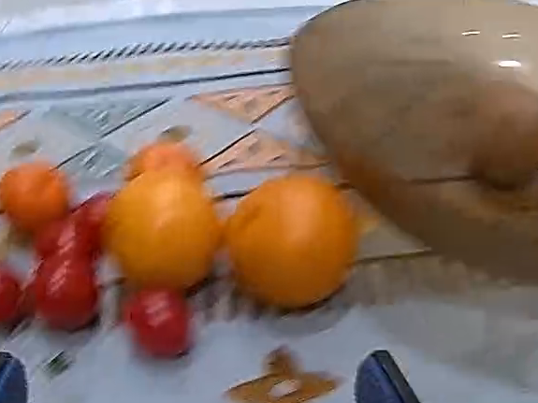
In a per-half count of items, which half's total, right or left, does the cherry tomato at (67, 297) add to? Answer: left
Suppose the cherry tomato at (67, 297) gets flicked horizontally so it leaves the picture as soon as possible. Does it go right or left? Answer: left
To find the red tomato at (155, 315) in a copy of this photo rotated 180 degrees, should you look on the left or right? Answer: right
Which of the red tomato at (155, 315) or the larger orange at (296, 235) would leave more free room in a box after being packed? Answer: the red tomato
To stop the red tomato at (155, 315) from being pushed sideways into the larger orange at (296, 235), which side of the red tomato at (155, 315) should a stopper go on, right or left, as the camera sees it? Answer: right
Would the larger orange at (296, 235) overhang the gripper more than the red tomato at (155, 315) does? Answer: yes
